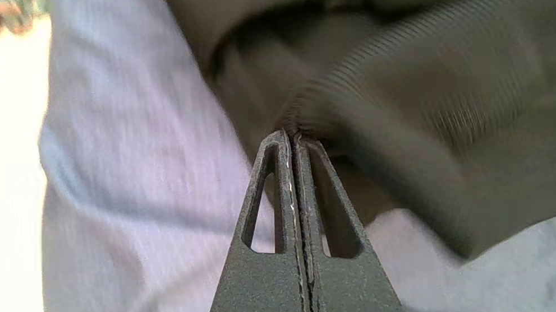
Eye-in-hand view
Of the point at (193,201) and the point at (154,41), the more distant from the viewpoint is the point at (154,41).
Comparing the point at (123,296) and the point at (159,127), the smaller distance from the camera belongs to the point at (123,296).
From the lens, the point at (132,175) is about 0.272m away.
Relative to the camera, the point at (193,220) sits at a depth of 0.256m.
